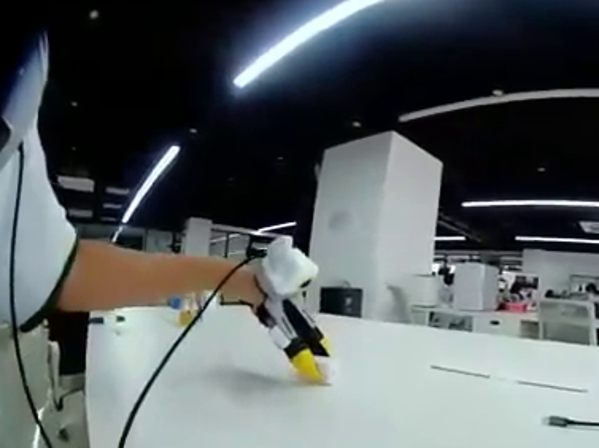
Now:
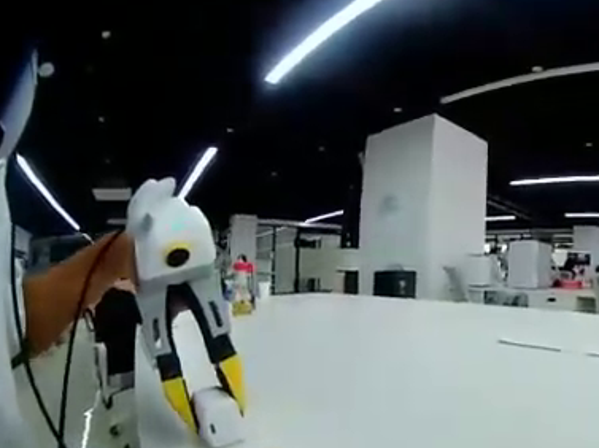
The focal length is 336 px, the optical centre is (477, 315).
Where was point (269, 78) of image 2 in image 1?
[236, 81]
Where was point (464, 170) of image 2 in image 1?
[417, 189]
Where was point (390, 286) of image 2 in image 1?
[336, 303]
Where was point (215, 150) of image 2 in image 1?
[177, 149]
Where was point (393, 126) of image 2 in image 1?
[350, 140]
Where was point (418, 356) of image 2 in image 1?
[352, 379]
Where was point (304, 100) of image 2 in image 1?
[268, 107]
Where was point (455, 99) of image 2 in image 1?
[414, 117]
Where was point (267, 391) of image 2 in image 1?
[208, 408]
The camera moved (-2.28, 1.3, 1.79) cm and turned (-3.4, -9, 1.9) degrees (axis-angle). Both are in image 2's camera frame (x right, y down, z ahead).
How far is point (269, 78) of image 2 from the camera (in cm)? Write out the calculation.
In image 1: (236, 81)
Lens distortion: too large to triangulate
Depth by eye ~ 191.9 cm
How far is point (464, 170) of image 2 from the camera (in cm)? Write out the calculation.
In image 1: (417, 189)
Lens distortion: too large to triangulate
Depth by eye ~ 354.2 cm
